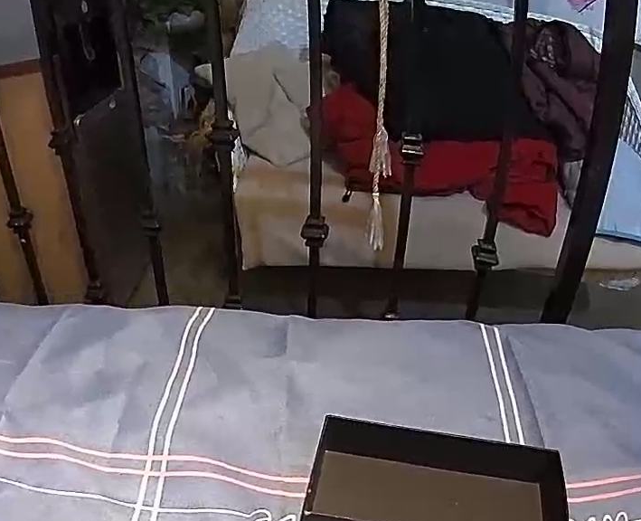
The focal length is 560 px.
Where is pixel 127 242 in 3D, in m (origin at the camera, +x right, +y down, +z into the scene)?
(-0.510, -0.058, 1.424)

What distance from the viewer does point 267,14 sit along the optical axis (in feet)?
4.830

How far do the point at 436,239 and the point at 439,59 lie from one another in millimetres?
460

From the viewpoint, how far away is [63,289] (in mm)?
839

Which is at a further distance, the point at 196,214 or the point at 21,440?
the point at 196,214

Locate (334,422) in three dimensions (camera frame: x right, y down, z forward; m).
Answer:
(0.013, 0.127, 0.426)

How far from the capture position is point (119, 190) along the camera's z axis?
1.350 metres

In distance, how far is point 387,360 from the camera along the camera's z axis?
52.8 cm

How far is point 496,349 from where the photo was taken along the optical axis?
553mm

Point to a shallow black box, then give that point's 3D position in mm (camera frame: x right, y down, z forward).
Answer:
[438,494], at (99, 177, 406)

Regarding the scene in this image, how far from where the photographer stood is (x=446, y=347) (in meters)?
0.551

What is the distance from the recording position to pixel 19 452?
39.6 cm

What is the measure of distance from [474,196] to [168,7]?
133.4cm

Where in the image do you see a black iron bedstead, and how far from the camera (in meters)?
(222, 136), 0.672 meters

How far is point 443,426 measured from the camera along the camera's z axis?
1.525 ft

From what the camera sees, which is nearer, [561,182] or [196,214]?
[561,182]

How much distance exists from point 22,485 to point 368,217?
37.10 inches

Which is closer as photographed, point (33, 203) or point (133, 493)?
point (133, 493)

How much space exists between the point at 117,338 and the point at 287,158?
0.850m

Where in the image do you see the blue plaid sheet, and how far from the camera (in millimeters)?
(53, 439), 413 millimeters
